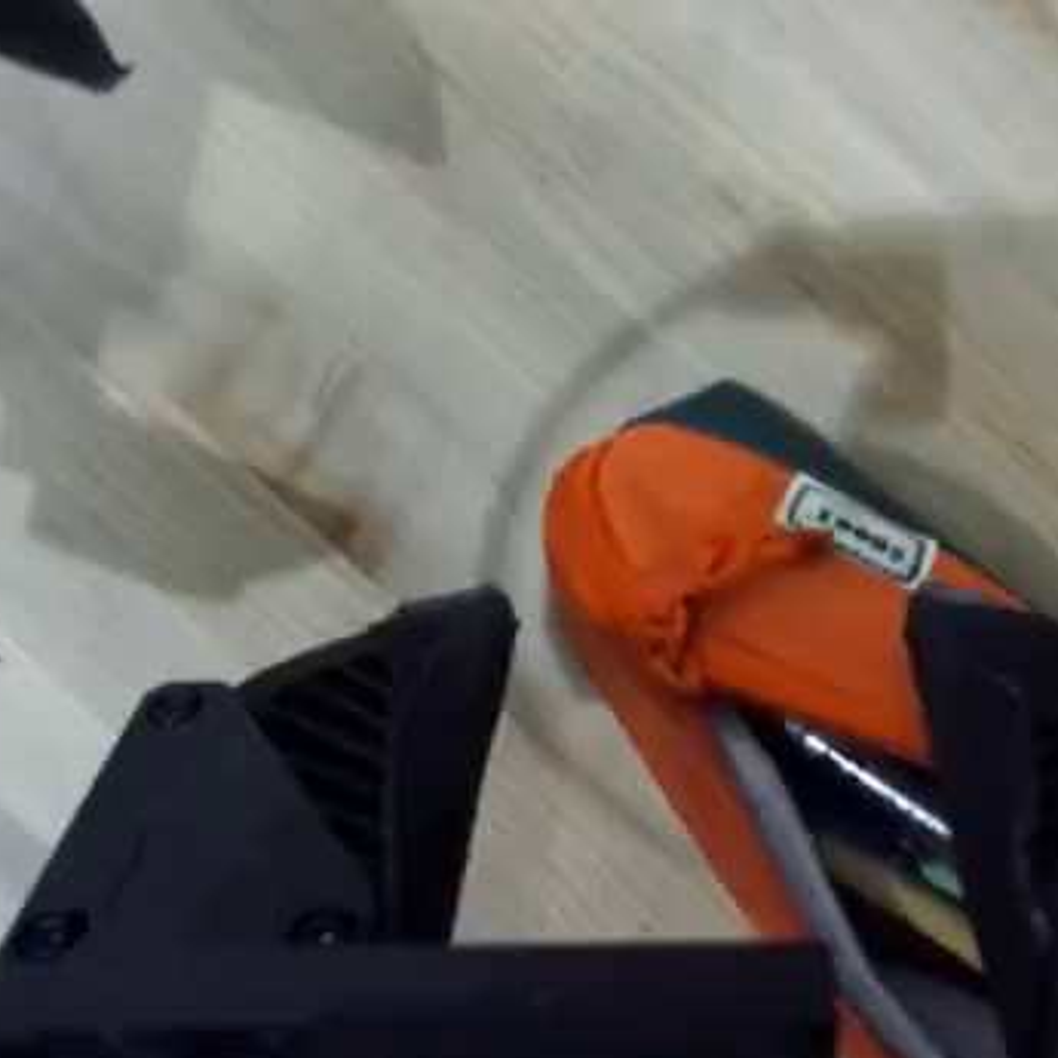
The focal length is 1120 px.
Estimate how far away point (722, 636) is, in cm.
21.7
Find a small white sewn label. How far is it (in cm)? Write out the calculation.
Pixel: (875, 541)
Opposite edges: (786, 496), (931, 568)
Size in the image = sqrt((931 - 786)**2 + (568 - 496)**2) = 162 px
Actual size ~ 3.7 cm
Distance = focal length * actual size / size in the image = 1120 * 3.7 / 162 = 25.6 cm
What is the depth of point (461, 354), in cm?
30.8
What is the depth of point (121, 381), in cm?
32.0
